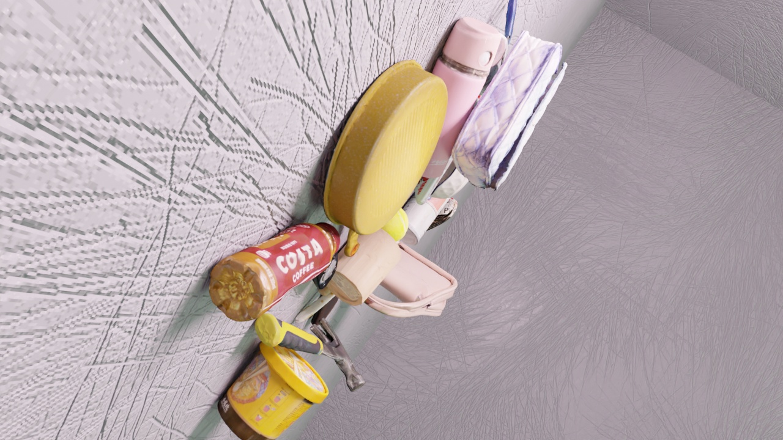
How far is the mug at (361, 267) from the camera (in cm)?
89.7
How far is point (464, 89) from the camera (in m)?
0.683
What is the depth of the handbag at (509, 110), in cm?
74.4
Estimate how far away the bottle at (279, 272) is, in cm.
54.1
